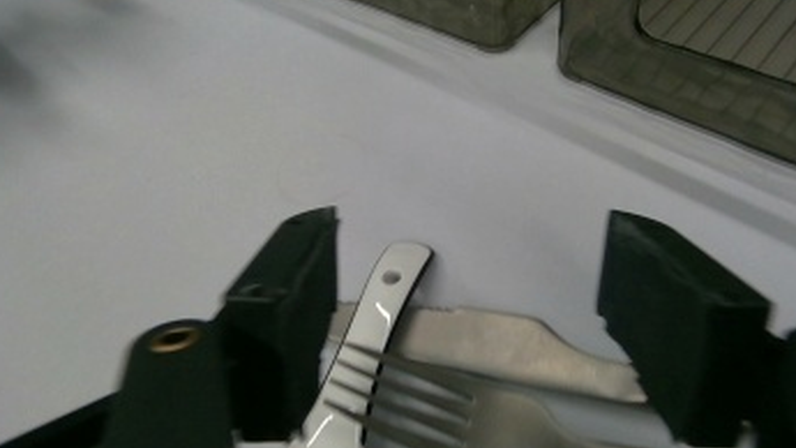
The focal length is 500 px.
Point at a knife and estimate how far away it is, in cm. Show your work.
Position in the image: (497, 345)
Opposite edges: (515, 382), (529, 317)
Size in the image = √((529 - 515)² + (382 - 317)²) = 66 px
Real size ≈ 2.0 cm
Depth = focal length · real size / size in the image = 500 · 2.0 / 66 = 15.2 cm
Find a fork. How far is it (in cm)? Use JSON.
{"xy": [506, 442], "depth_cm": 13.4}
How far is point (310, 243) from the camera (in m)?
0.086
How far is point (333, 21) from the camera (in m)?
0.278
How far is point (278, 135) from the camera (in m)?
0.229
